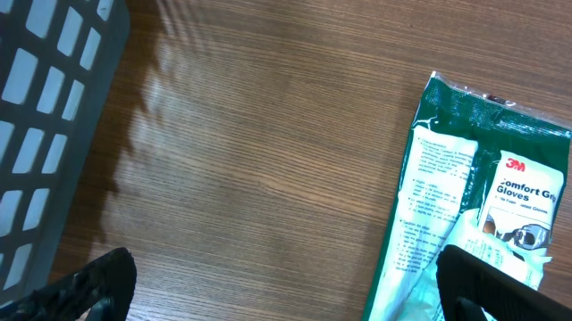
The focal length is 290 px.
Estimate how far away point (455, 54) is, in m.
0.25
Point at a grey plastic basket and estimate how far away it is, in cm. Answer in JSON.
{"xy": [64, 35], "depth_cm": 16.6}
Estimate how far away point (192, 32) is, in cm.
24.9
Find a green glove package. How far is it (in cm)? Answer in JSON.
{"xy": [485, 166], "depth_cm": 23.1}
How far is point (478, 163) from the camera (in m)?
0.23
